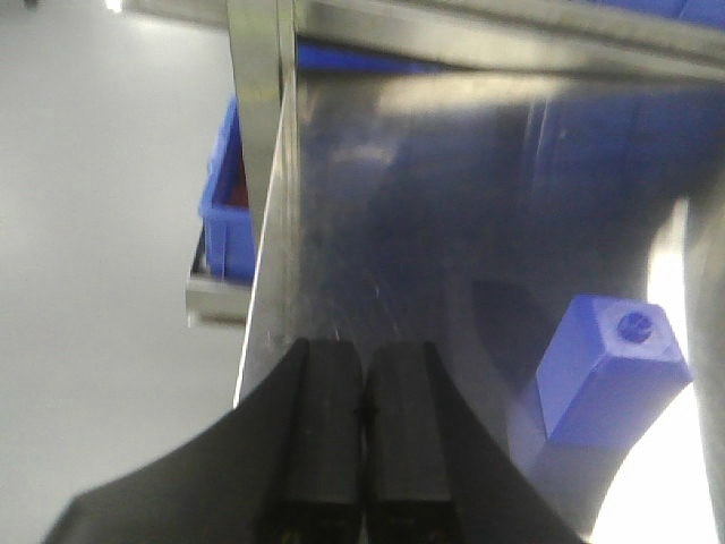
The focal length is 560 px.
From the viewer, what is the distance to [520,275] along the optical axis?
0.380 m

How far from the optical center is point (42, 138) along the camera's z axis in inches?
67.66

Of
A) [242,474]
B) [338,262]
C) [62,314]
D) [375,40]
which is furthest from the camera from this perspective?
[62,314]

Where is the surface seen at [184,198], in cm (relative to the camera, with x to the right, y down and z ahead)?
(-45.5, -13.4, 154.9)

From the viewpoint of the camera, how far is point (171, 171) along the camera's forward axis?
1.628 meters

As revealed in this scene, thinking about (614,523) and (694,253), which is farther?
(694,253)

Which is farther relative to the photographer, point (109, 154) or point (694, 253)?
point (109, 154)

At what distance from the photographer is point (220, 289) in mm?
919

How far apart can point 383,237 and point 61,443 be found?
3.204 feet

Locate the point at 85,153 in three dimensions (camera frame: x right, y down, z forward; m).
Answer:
(-0.782, -0.279, 1.674)

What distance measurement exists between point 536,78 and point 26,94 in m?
1.852

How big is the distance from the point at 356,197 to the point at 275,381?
0.339 m

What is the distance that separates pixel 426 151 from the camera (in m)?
0.480

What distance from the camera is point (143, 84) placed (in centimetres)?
195.9

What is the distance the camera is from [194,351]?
1.234m

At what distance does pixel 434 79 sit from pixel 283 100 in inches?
6.16

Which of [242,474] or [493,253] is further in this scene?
[493,253]

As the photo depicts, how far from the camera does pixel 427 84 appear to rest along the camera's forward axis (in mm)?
561

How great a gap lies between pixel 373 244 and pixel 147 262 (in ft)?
3.660

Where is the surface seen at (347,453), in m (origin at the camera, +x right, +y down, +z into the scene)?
(0.000, 0.030, 0.082)

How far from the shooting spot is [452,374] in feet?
1.057

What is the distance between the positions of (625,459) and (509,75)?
415 millimetres

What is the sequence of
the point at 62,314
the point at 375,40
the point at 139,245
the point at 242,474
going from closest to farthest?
1. the point at 242,474
2. the point at 375,40
3. the point at 62,314
4. the point at 139,245
